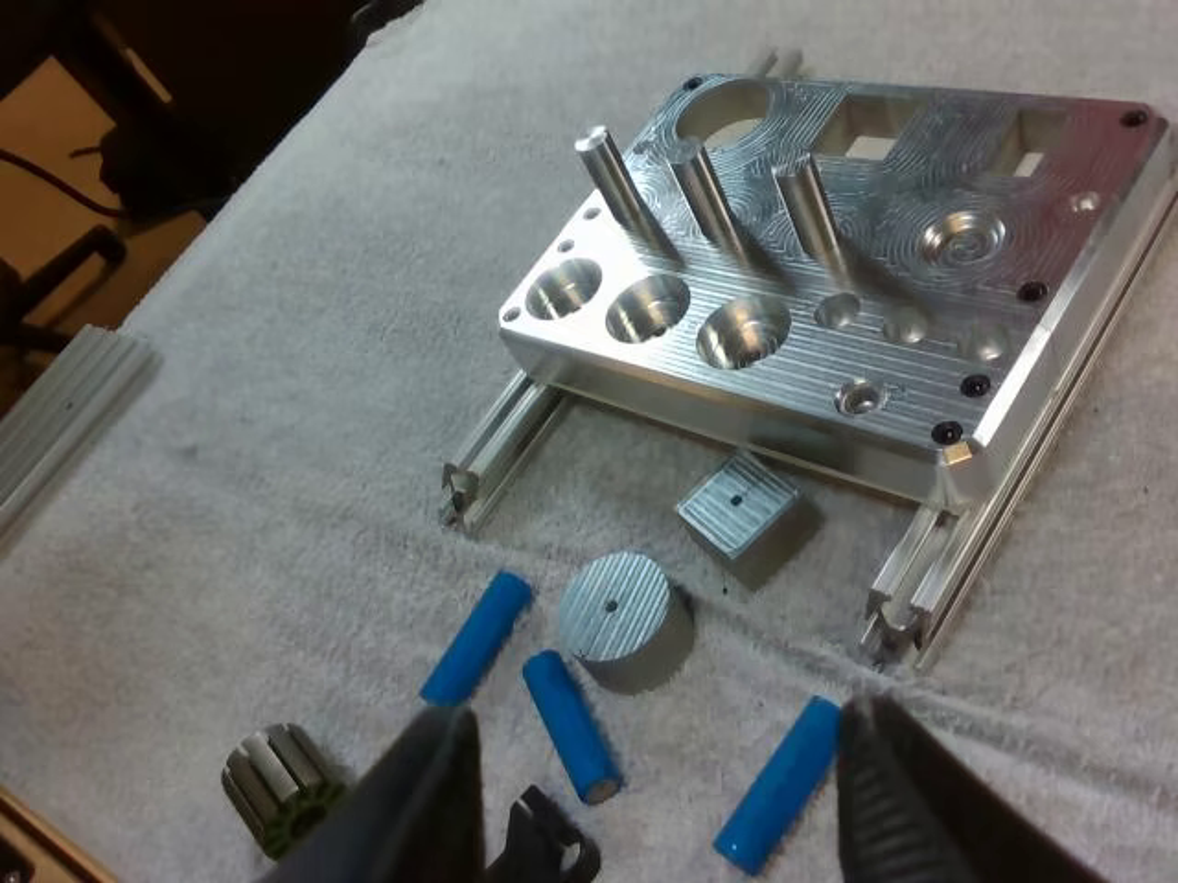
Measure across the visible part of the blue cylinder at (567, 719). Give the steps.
Physical size ≈ 6.5 cm
Opposite edges: (537, 656), (605, 799)
Size in pixels = √((605 − 537)² + (799 − 656)²) = 158 px
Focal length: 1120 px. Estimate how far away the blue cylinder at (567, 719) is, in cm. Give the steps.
Distance = focal length × physical size / size in pixels = 1120 × 6.5 / 158 = 46.1 cm
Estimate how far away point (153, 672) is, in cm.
57.0
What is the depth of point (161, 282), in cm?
80.9
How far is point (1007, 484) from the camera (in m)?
0.419
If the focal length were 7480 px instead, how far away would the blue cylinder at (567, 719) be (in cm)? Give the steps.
Distance = focal length × physical size / size in pixels = 7480 × 6.5 / 158 = 307.7 cm
